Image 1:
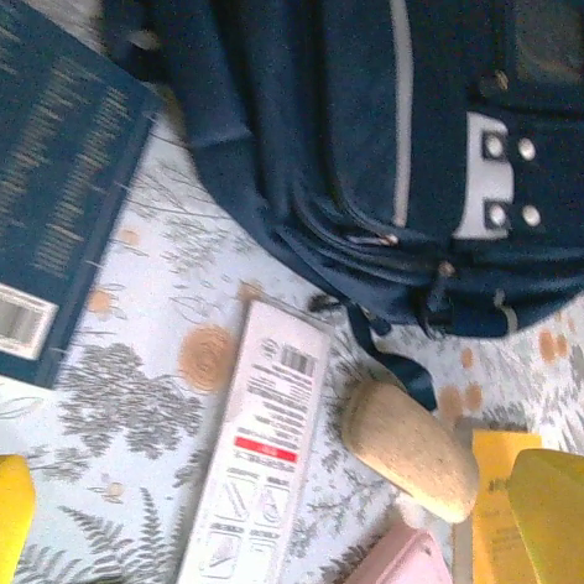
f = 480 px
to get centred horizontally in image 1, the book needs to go right.
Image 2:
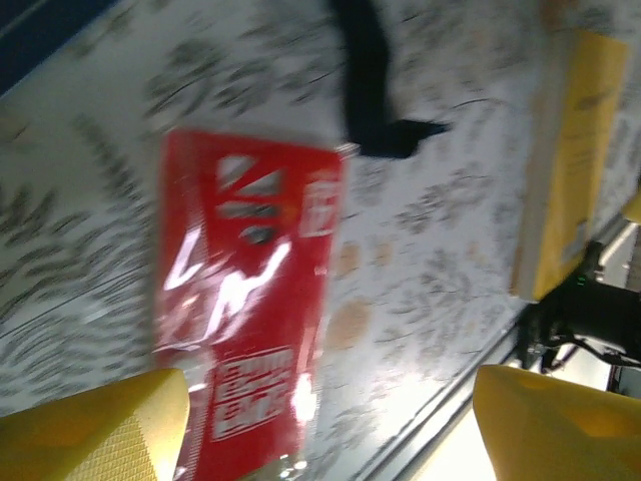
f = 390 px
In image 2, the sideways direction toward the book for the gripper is right.
